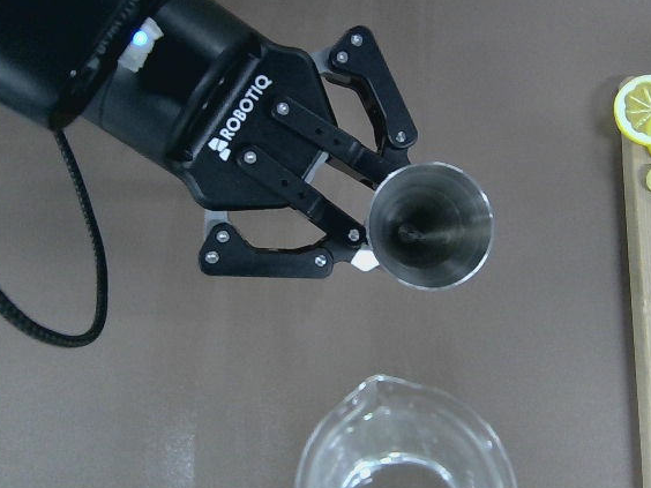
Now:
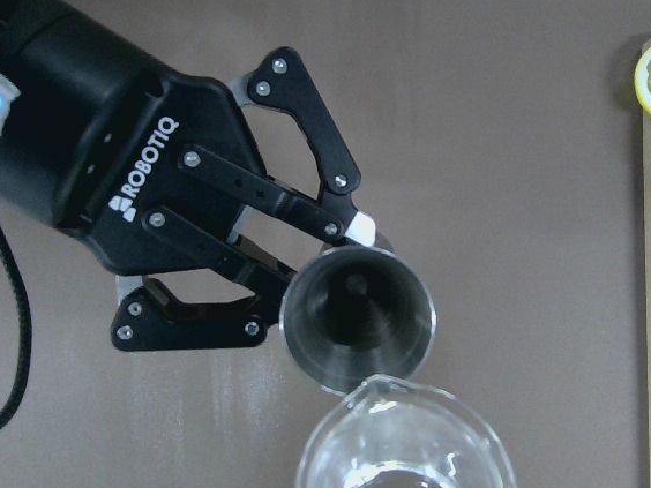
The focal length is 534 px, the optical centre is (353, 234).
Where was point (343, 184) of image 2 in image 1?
[402, 140]
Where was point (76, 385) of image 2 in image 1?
[91, 382]
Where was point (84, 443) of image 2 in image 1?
[94, 441]
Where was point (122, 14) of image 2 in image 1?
hidden
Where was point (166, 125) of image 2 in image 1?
[262, 81]
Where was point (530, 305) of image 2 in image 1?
[528, 307]
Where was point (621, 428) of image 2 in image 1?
[614, 424]
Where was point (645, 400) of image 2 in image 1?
[635, 397]
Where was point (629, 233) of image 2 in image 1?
[614, 243]
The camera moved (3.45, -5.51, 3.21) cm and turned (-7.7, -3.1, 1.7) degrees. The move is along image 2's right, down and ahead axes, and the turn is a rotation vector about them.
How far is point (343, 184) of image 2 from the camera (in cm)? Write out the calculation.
Same point in image 1: (402, 140)
Lens distortion: small
Corrected for the turn = (402, 140) rotated by (7.7, 3.1, -1.7) degrees = (429, 61)
Shift in y = 61 - 184 = -123 px
Pixels from centre = 61 - 234 = -173 px
Depth = (focal length * move down - pixels from centre * move ahead) / shift = (534 * (-5.51) - (-173) * 3.21) / (-123) = (-2942.34 - (-555.33)) / (-123) = -2387.01 / (-123) = 19.4 cm
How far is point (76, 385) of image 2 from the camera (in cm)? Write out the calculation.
Same point in image 1: (91, 382)
Lens distortion: small
Corrected for the turn = (91, 382) rotated by (7.7, 3.1, -1.7) degrees = (136, 311)
Shift in y = 311 - 385 = -74 px
Pixels from centre = 311 - 234 = 77 px
Depth = (focal length * move down - pixels from centre * move ahead) / shift = (534 * (-5.51) - 77 * 3.21) / (-74) = (-2942.34 - 247.17) / (-74) = -3189.51 / (-74) = 43.1 cm
